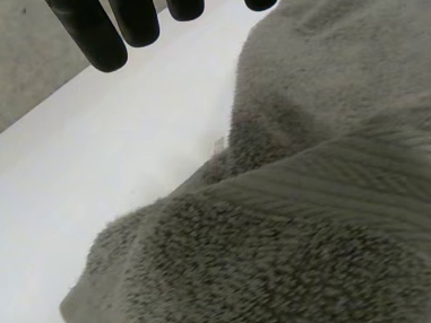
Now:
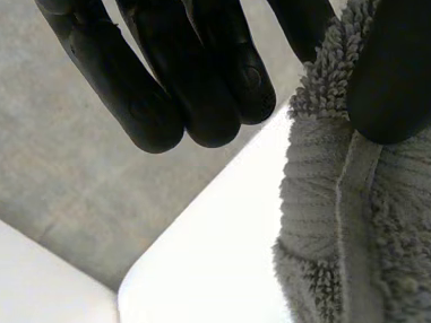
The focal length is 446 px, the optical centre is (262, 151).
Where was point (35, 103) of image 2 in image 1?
out of view
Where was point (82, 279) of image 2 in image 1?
out of view
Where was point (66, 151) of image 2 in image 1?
out of view
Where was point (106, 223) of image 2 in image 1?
out of view
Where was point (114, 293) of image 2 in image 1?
out of view
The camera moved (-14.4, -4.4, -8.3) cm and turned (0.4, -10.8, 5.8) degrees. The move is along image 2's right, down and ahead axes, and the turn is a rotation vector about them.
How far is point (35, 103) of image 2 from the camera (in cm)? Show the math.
Same point in image 1: out of view, so can't triangulate
Depth ~ 59.6 cm
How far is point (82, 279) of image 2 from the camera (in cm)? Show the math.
Same point in image 1: out of view, so can't triangulate
Depth ~ 64.4 cm
